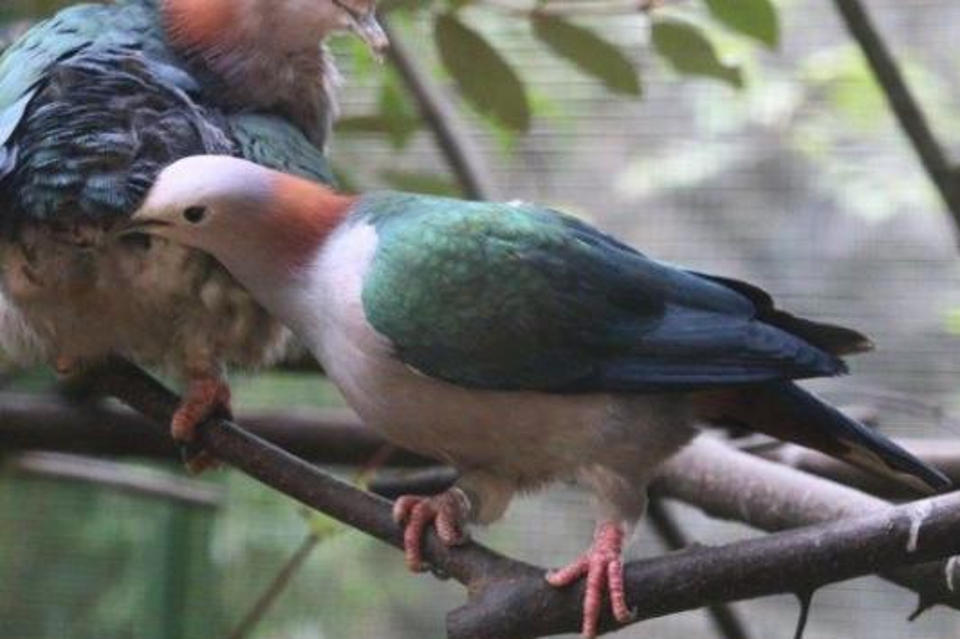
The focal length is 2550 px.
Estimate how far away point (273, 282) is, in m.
1.188
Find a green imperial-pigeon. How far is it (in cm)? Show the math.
Pixel: (515, 345)
Edge pixels: (139, 215), (948, 482)
Apparent span = sqrt((948 - 139)^2 + (482 - 215)^2) = 852 px
Physical span: about 40.0 cm
Distance = focal length * physical span / apparent span = 2550 * 40.0 / 852 = 119.7 cm
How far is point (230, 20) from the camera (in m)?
1.394
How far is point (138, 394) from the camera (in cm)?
133.6
